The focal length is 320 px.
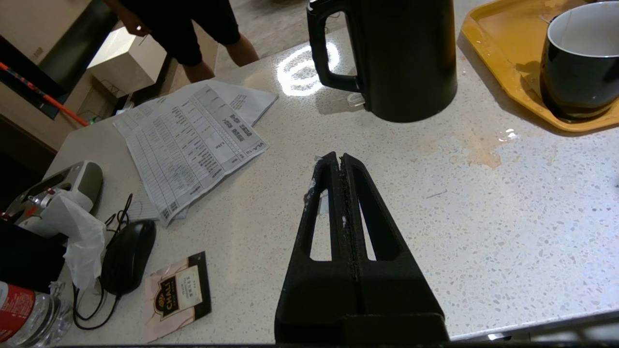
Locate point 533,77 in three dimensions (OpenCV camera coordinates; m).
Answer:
(0.299, -0.136, 0.423)

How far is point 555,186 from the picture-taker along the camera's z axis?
0.337 metres

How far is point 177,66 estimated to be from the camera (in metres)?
2.609

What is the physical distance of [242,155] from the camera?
51.5cm

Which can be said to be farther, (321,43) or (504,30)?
(504,30)

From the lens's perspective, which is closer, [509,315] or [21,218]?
[509,315]

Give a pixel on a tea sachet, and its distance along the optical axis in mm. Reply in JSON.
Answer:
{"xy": [176, 295], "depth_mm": 417}

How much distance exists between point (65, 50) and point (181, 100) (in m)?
2.206

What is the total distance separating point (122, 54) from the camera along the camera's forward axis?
217.2 centimetres

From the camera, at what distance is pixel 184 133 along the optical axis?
1.987 feet

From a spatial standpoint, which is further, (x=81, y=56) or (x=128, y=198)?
(x=81, y=56)

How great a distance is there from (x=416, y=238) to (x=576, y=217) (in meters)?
0.154

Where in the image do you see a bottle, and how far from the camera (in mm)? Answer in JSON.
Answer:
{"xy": [24, 314], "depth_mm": 409}

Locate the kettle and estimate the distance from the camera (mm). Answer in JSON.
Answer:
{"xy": [406, 58], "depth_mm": 384}

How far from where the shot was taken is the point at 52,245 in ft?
1.698

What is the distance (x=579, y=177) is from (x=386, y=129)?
0.745ft

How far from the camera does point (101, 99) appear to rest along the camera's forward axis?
229.9cm

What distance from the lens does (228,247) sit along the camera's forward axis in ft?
1.417

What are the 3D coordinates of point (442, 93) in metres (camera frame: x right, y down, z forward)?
(0.180, -0.116, 0.430)

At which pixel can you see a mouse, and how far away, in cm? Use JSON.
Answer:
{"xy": [128, 256], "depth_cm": 45.3}

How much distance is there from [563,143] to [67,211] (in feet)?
2.225
